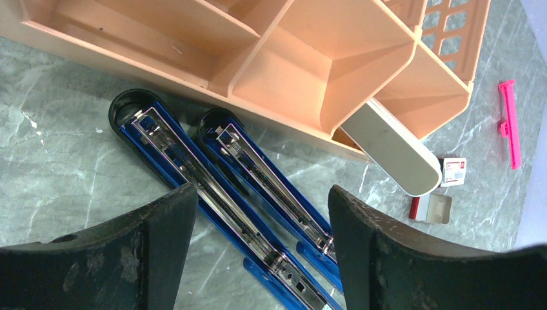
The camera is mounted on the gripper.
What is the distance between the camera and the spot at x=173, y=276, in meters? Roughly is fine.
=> It's roughly 0.11 m from the lens.
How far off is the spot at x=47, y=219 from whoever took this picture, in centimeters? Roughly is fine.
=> About 14 cm.
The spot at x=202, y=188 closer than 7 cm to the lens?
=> nope
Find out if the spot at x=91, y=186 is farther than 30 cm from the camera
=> nope
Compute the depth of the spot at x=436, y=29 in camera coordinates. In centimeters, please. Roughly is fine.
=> Somewhere near 23 cm.
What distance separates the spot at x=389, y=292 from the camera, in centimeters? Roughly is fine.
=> The camera is 7 cm from the spot at x=389, y=292.
